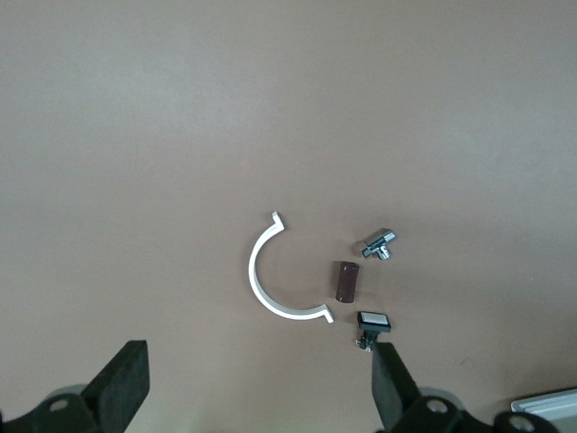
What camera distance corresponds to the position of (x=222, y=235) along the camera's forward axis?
24.21 inches

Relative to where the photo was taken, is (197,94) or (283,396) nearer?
(197,94)

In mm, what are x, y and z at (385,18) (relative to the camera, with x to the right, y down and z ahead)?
(141, -287, 553)

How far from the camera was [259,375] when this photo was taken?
66.0 cm

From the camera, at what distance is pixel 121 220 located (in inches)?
24.11

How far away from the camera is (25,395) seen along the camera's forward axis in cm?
67.2

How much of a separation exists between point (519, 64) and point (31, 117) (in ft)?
2.437

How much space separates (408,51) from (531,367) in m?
0.566

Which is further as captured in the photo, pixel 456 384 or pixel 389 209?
pixel 456 384

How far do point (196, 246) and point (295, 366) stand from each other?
0.882ft

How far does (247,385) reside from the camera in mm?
664

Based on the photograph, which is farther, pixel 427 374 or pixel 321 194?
pixel 427 374

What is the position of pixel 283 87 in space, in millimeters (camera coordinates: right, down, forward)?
(-8, -194, 572)

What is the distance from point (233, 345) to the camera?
651mm

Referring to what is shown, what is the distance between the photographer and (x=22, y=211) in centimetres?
61.1

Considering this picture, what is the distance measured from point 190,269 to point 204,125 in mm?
233

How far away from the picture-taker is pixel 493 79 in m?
0.567

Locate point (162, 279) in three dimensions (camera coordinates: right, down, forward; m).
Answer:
(-0.210, 0.106, 0.630)

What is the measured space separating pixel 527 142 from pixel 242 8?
18.63 inches

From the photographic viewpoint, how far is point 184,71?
0.569 meters

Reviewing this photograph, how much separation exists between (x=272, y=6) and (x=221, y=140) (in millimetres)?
207
